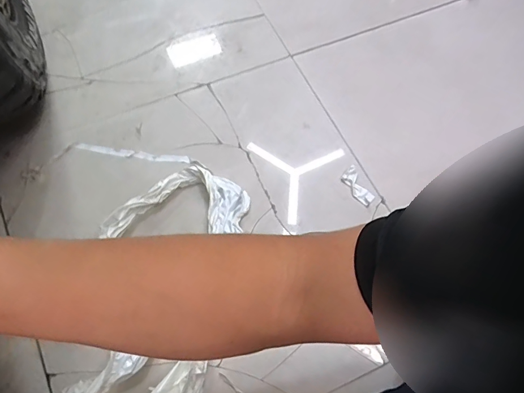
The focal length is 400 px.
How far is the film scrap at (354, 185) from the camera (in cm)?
71.1
